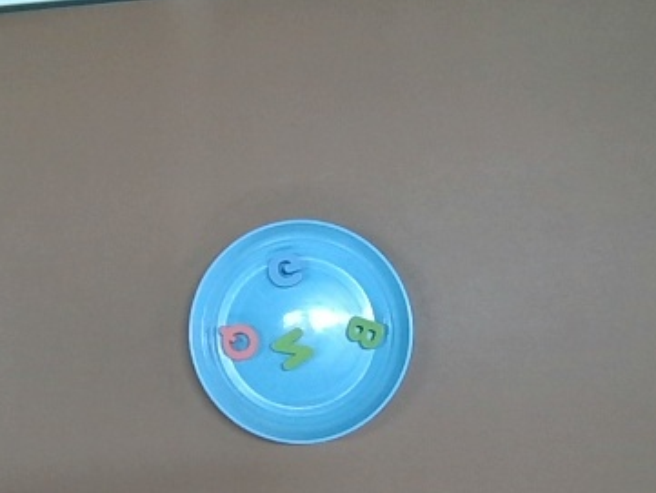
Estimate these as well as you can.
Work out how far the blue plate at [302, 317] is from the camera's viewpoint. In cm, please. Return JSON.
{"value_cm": 64.4}
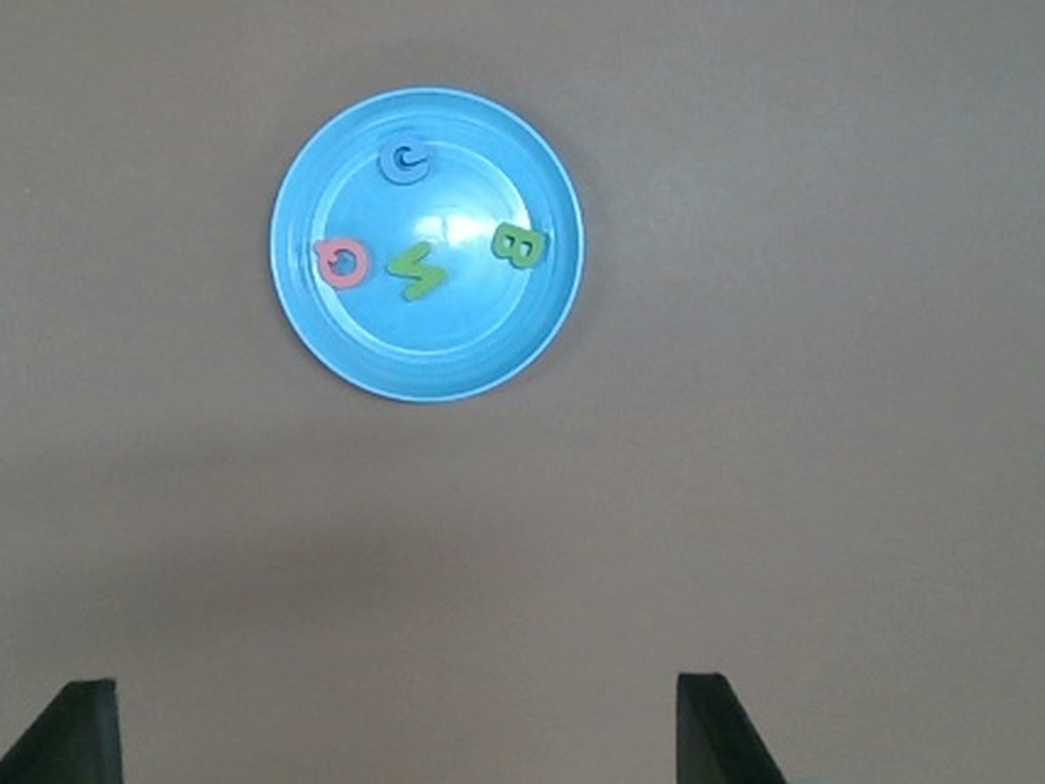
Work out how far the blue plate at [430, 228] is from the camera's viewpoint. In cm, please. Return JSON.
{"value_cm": 61.8}
